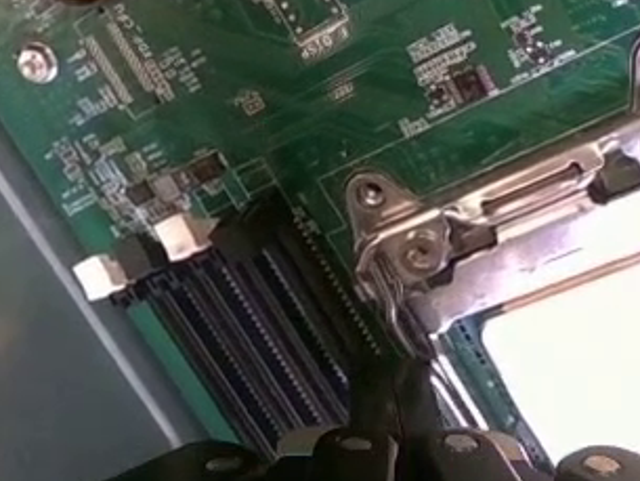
- camera range to the spot at [183, 473]: 10.5 centimeters
- direct distance the spot at [183, 473]–the spot at [192, 320]: 6.8 centimeters
- the spot at [389, 120] → the spot at [338, 288] length: 3.6 centimeters
